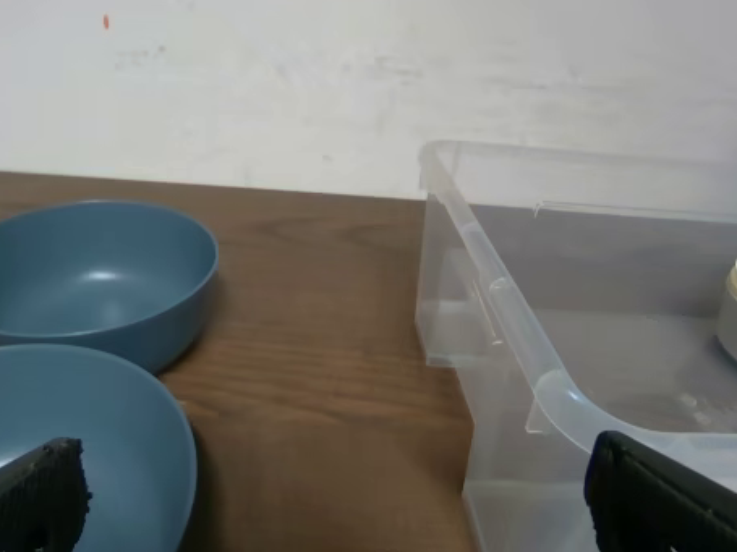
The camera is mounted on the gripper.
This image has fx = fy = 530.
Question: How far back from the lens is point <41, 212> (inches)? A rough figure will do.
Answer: around 14 inches

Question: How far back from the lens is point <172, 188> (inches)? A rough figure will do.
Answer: around 23 inches

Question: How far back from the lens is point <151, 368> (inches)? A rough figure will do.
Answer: around 12 inches

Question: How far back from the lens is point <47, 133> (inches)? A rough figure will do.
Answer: around 22 inches

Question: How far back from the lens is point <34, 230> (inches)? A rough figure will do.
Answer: around 14 inches

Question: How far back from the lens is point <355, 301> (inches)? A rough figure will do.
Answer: around 17 inches

